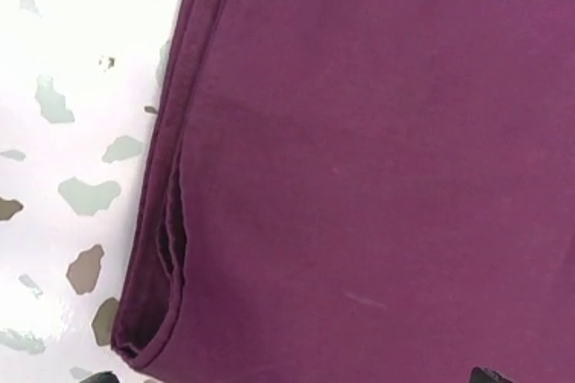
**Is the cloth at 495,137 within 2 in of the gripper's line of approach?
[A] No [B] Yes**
A

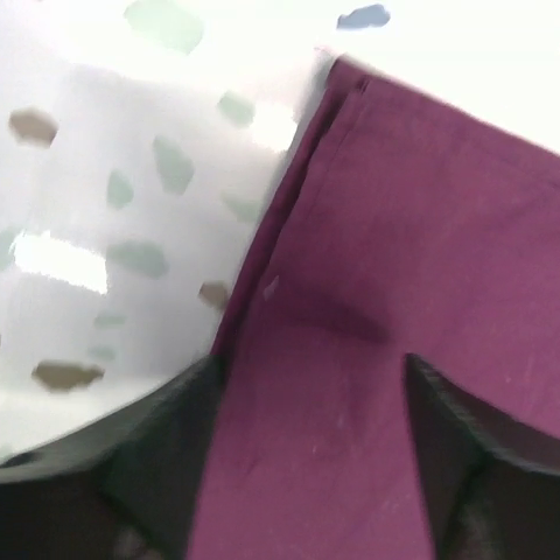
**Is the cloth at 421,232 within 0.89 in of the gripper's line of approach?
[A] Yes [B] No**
B

